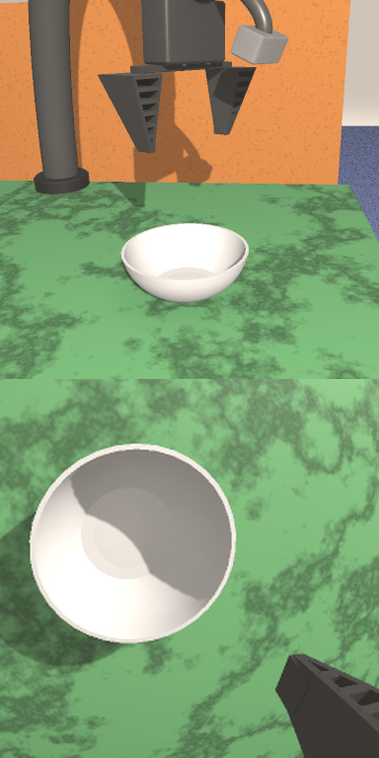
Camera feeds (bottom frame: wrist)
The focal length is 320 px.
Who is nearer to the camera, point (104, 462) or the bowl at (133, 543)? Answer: Point (104, 462).
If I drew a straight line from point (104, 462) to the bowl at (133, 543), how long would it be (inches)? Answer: Approx. 2.6 inches.
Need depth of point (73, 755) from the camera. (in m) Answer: Approx. 0.293 meters.
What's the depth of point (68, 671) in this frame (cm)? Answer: Approx. 25.0 centimeters.
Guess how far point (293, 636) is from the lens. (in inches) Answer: Approx. 12.2 inches.
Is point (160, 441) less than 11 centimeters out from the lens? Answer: No.
